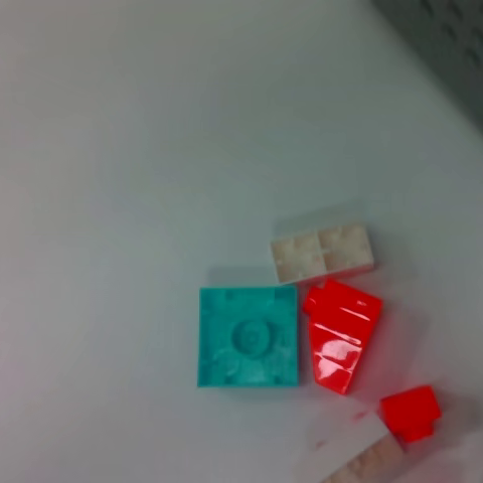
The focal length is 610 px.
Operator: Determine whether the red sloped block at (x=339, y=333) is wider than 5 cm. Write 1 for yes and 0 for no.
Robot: 0
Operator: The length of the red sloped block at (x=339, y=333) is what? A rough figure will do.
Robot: 3 cm
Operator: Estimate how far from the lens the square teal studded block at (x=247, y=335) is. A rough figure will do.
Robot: 19 cm
